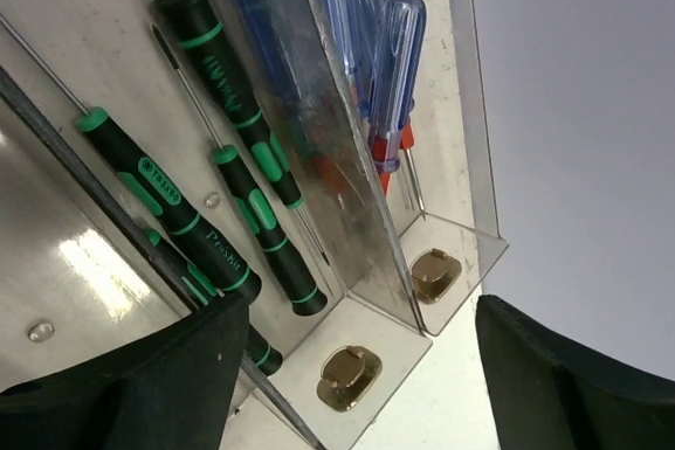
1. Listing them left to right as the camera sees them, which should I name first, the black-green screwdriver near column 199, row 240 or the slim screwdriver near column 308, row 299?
The black-green screwdriver.
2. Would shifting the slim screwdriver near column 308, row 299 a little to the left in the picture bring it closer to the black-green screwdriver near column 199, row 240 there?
Yes.
